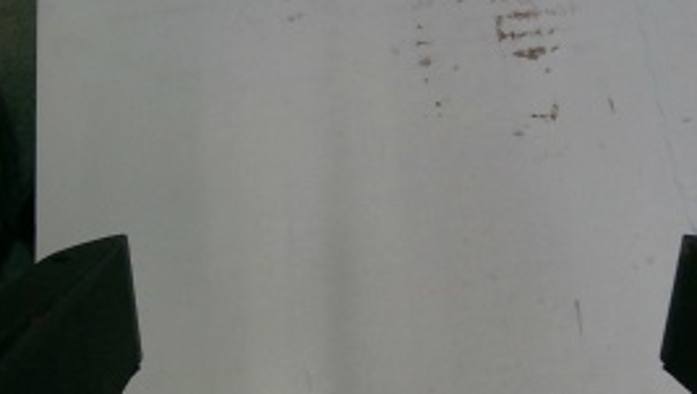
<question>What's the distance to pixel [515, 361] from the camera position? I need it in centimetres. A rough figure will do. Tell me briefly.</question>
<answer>Maybe 25 cm.</answer>
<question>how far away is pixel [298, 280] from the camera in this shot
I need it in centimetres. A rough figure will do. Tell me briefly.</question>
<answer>25 cm or so.</answer>
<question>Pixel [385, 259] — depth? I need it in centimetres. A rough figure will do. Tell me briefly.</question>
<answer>Its depth is about 26 cm.</answer>
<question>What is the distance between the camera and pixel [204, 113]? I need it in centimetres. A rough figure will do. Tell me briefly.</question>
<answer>Maybe 27 cm.</answer>
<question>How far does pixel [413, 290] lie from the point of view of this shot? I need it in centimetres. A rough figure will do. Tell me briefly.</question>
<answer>That's 25 cm.</answer>
